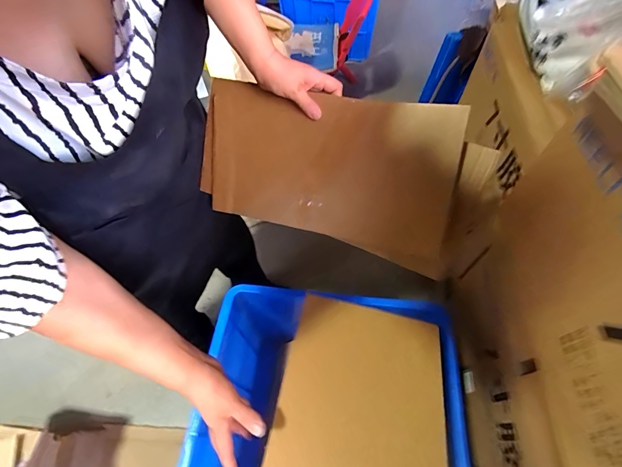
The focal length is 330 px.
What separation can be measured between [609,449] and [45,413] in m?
1.265

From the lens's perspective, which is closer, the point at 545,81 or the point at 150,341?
the point at 150,341

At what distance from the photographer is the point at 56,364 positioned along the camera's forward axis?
42.58 inches

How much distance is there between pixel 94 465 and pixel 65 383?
0.302 meters

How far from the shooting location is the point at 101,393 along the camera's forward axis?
101.1 cm

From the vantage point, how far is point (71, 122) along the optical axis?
214 millimetres

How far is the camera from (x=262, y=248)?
117.8 cm

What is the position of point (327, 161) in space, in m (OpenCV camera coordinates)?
(0.026, -0.113, 0.513)

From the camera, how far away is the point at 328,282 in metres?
1.147

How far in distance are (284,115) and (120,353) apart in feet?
1.313

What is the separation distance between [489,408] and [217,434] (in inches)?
20.04

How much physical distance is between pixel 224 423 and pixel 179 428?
0.685 m

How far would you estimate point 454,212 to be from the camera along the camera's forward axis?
447 mm

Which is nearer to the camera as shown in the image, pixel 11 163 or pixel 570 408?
pixel 11 163

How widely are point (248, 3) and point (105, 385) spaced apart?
44.70 inches

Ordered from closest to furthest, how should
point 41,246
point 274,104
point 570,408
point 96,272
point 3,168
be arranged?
point 3,168
point 41,246
point 570,408
point 96,272
point 274,104

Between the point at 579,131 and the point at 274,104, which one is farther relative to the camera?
the point at 274,104

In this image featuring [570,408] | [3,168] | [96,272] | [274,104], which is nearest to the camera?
[3,168]

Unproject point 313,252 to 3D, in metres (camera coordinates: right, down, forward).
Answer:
(0.008, 0.069, 1.181)

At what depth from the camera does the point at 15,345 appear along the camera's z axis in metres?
1.145

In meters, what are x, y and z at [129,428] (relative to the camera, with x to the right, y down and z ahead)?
(-0.524, 0.562, 0.942)

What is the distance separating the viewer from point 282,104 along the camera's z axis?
52.8 cm

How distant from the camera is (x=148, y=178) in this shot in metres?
0.517
